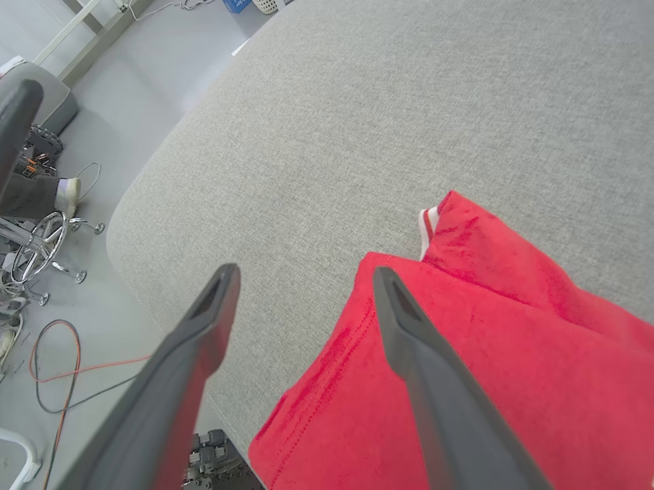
- How far away does pixel <199, 335> sit from the point where this was shot? Round it. Write numbers in words.
- eight centimetres
- Looking at this photo, what's the depth of pixel <66, 30>? Round it. Write numbers in words.
- one hundred eighty-one centimetres
- Find the distance between pixel <513, 23> and pixel <66, 30>. Round it. Write numbers in words.
- two hundred fifty-seven centimetres
- Is pixel <513, 23> further away from the camera than pixel <85, 27>?
- no
- Looking at this photo, is pixel <539, 368> or pixel <557, 207> farther from where the picture was taken?
- pixel <557, 207>
- Estimate depth: pixel <649, 300>. Round it. Write numbers in words.
- fifteen centimetres
- What's the spatial distance between pixel <649, 300> and pixel <539, 368>? Round it. Write numbers in words.
- six centimetres
